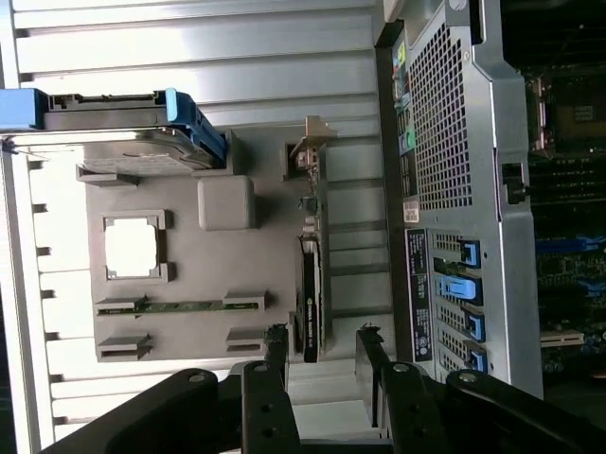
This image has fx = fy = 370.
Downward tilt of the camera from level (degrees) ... 89
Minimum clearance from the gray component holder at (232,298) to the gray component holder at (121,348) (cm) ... 8.1
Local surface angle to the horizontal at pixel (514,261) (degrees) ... 1
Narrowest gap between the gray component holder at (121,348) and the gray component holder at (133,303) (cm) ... 2.3
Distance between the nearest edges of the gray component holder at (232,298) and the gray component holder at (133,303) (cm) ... 7.2
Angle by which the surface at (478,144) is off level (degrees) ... 89
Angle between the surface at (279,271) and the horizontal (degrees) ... 1
